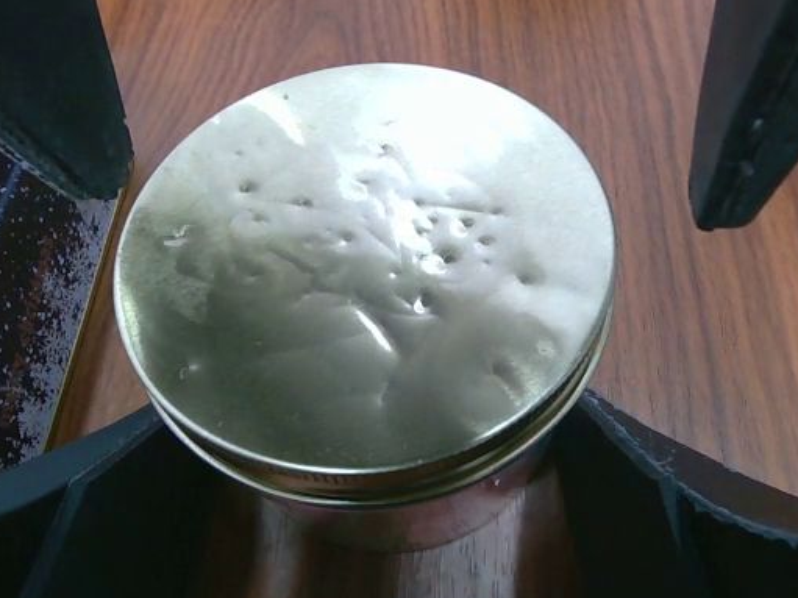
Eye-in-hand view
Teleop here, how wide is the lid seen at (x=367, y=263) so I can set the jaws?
7.8 centimetres.
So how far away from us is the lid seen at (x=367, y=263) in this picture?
9.5 centimetres.
